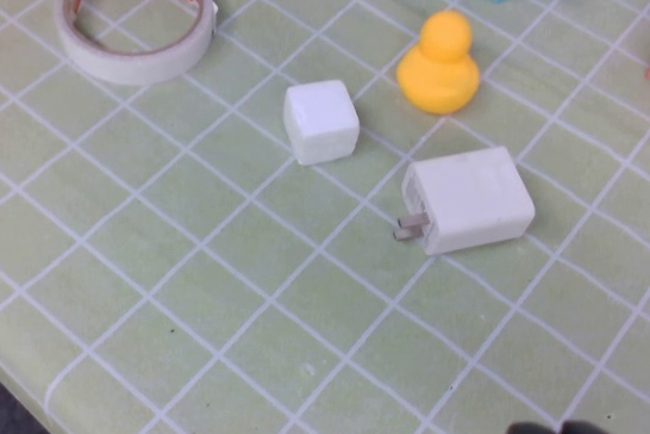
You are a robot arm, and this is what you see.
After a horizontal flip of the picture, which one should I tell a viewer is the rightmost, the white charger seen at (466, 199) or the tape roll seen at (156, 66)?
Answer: the tape roll
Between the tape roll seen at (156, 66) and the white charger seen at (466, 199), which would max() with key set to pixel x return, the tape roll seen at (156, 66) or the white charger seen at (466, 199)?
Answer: the white charger
